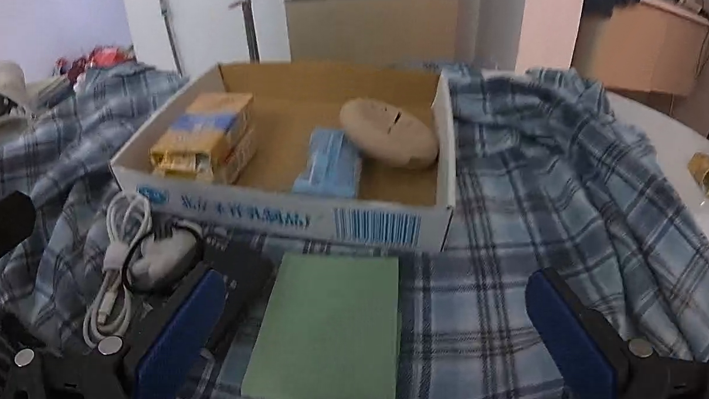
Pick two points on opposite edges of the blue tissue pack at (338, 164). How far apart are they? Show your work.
True span ≈ 3.6 cm
Edge pixels: (307, 160), (360, 167)
Span in the image = √((360 − 307)² + (167 − 160)²) = 53 px
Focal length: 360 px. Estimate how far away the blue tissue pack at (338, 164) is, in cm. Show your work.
Depth = focal length × true span / span in the image = 360 × 3.6 / 53 = 24.5 cm
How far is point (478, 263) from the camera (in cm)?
20.6
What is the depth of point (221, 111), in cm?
26.0
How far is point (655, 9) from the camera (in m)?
0.97
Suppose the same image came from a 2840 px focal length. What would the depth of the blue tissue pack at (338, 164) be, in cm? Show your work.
Depth = focal length × true span / span in the image = 2840 × 3.6 / 53 = 192.9 cm
